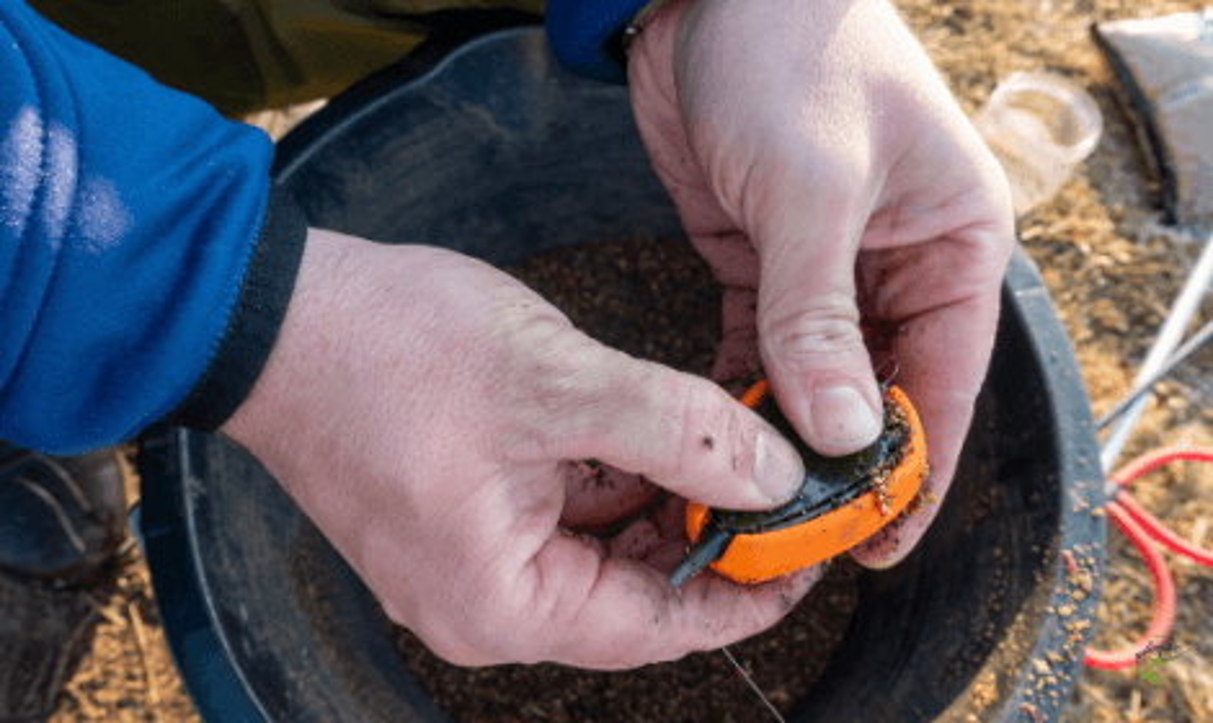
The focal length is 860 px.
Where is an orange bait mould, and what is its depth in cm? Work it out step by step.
Location: (816, 504)
Opposite edges: (672, 582), (925, 440)
Span in the image = sqrt((925 - 672)^2 + (582 - 440)^2) = 290 px
Physical span: about 7.3 cm
Distance from the camera = focal length * physical span / span in the image = 860 * 7.3 / 290 = 21.6 cm
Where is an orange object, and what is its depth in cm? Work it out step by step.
Location: (824, 525)
Opposite edges: (713, 569), (925, 458)
Span in the image = sqrt((925 - 713)^2 + (569 - 458)^2) = 239 px
Physical span: about 6.0 cm
Distance from the camera = focal length * physical span / span in the image = 860 * 6.0 / 239 = 21.6 cm
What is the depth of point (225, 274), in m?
0.202
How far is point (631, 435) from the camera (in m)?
0.204
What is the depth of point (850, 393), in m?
0.211
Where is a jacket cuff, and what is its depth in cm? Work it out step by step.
Location: (249, 318)
Opposite edges: (202, 429), (298, 207)
Span in the image = sqrt((298 - 202)^2 + (429 - 207)^2) = 242 px
Physical span: about 5.9 cm
Distance from the camera = focal length * physical span / span in the image = 860 * 5.9 / 242 = 21.0 cm
